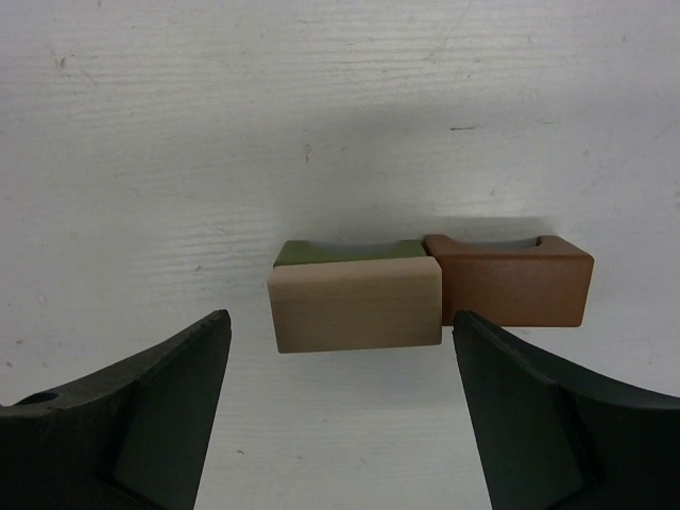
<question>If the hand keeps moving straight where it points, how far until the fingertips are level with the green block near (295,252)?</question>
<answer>2.5 cm.</answer>
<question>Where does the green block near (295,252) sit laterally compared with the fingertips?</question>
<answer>Left by 1.9 cm.</answer>
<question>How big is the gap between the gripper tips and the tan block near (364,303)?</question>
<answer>1.2 cm.</answer>
